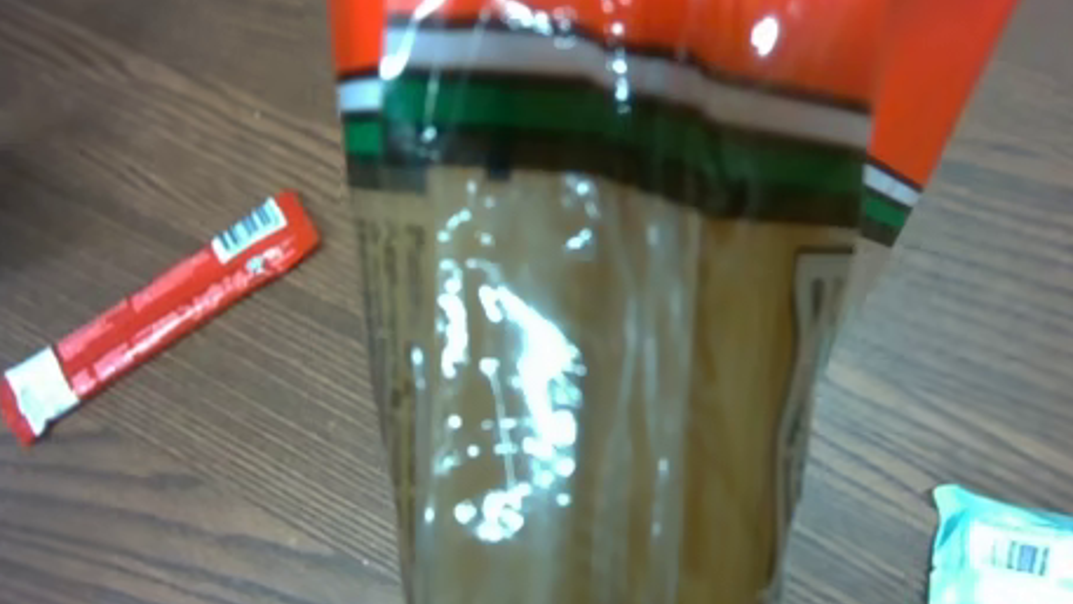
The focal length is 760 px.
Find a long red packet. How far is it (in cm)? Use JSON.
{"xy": [271, 238], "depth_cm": 33.6}
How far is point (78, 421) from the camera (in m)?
0.335
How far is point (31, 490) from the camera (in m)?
0.331
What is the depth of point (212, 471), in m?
0.326
